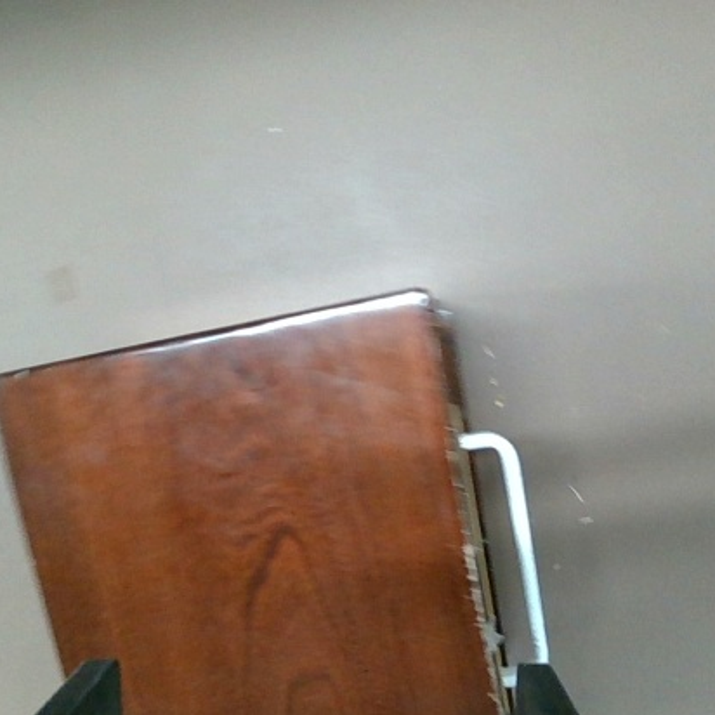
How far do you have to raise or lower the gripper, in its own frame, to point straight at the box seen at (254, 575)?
4.3 cm down.
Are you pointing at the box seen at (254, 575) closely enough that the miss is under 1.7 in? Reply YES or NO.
NO
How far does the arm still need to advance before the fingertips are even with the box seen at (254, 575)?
21.4 cm forward.
